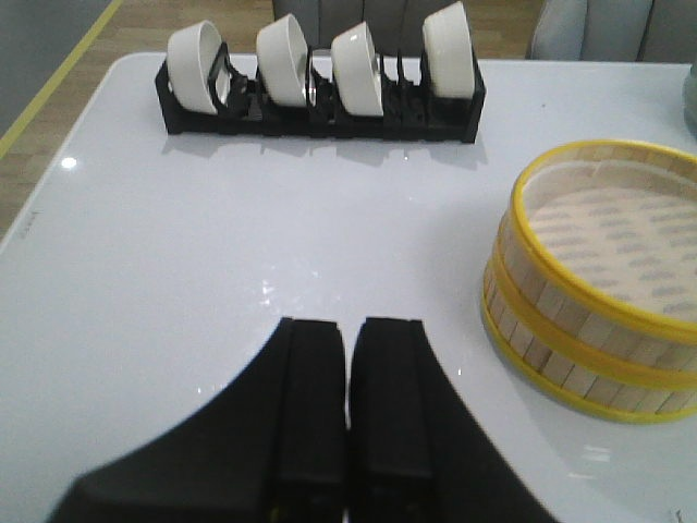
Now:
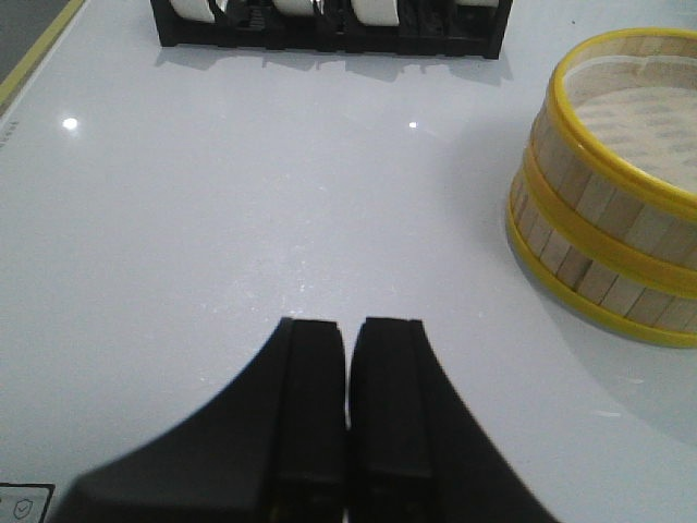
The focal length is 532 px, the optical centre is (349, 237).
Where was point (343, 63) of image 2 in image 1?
[334, 149]
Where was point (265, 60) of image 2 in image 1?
[263, 147]
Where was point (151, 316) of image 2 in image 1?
[164, 403]
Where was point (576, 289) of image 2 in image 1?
[541, 372]
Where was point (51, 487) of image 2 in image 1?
out of view
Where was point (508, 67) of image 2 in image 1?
[483, 150]
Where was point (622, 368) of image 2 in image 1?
[582, 446]
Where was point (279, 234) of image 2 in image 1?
[277, 321]
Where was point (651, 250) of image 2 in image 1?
[600, 346]
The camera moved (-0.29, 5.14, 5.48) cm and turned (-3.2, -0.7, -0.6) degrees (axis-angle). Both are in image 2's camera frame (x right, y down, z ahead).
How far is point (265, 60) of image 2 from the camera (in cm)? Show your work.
In image 1: (263, 147)
Lens distortion: small
Without the rotation = (263, 147) rotated by (3.2, 0.7, 0.6) degrees = (270, 115)
Disparity in y = 115 - 60 = 55 px
Pixels from centre = 115 - 237 = -122 px
Depth = (focal length * move down - pixels from centre * move ahead) / disparity = (532 * 5.14 - (-122) * 5.48) / 55 = (2734.48 - (-668.56)) / 55 = 3403.04 / 55 = 61.9 cm
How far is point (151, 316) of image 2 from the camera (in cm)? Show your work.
In image 1: (164, 403)
Lens distortion: small
Without the rotation = (164, 403) rotated by (3.2, 0.7, 0.6) degrees = (173, 368)
Disparity in y = 368 - 316 = 52 px
Pixels from centre = 368 - 237 = 131 px
Depth = (focal length * move down - pixels from centre * move ahead) / disparity = (532 * 5.14 - 131 * 5.48) / 52 = (2734.48 - 717.88) / 52 = 2016.6 / 52 = 38.8 cm
